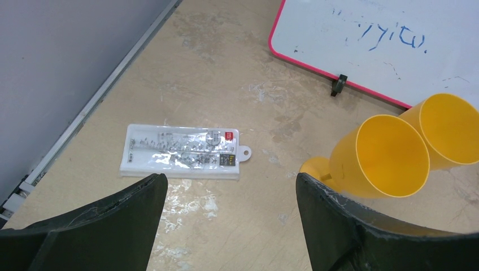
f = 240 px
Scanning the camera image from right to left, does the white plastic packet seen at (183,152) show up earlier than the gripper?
no
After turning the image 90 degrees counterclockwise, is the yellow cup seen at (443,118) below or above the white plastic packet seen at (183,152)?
above
